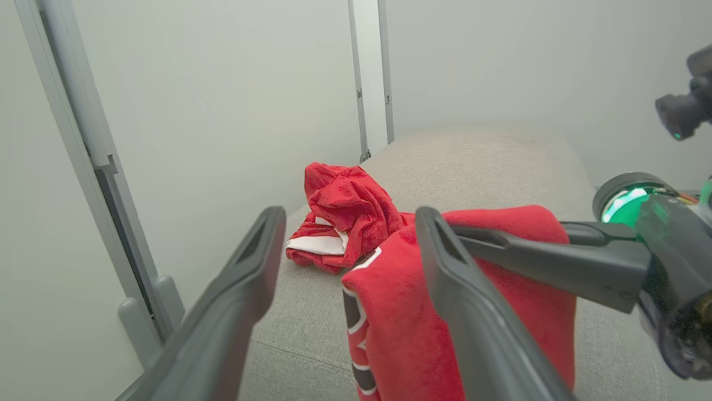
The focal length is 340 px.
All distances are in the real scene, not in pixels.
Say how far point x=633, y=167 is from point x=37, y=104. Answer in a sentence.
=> The 3D distance between point x=633, y=167 and point x=37, y=104 comes to 56.0 in.
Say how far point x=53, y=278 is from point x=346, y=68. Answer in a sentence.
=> The 3D distance between point x=53, y=278 and point x=346, y=68 comes to 44.7 in.
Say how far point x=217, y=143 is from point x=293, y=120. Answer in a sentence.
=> The 3D distance between point x=217, y=143 and point x=293, y=120 comes to 12.3 in.
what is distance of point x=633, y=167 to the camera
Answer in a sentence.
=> The estimated depth of point x=633, y=167 from the camera is 39.5 in.
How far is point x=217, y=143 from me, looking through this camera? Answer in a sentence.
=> In camera coordinates, point x=217, y=143 has a depth of 31.3 in.
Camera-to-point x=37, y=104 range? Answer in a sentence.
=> In this image, the depth of point x=37, y=104 is roughly 19.0 in.
